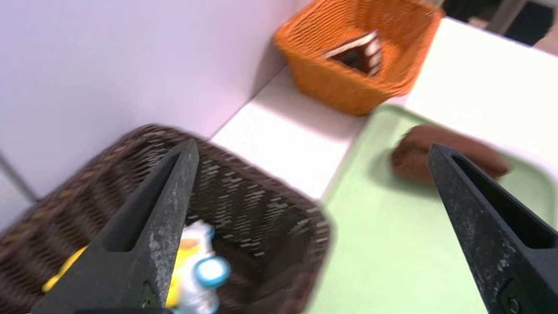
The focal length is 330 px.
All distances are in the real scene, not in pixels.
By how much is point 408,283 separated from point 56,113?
348 mm

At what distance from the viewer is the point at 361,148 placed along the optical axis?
0.454m

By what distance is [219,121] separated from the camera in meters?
0.447

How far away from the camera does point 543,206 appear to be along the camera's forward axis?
16.70 inches

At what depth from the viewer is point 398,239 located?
0.370 meters

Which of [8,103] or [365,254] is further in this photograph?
[365,254]

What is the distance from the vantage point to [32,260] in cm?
23.5

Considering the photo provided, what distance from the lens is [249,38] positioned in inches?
16.21

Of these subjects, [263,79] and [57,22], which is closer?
[57,22]

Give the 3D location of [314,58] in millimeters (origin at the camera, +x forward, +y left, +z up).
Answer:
(428, -47, 128)

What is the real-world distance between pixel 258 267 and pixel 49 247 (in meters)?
0.177

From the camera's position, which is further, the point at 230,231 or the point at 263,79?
the point at 263,79

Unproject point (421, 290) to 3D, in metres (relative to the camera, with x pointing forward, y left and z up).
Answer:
(0.334, -0.149, -0.139)

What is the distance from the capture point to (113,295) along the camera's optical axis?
6.5cm

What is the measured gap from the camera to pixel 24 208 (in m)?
0.234

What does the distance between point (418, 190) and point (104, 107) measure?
1.196 feet

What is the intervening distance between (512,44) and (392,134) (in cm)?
47.4

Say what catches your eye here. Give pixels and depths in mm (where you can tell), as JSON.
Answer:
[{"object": "dark brown wicker basket", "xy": [260, 201], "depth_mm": 285}, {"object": "light green plastic tray", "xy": [393, 262], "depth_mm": 351}, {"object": "yellow-and-white plastic duck toy", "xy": [197, 269]}]
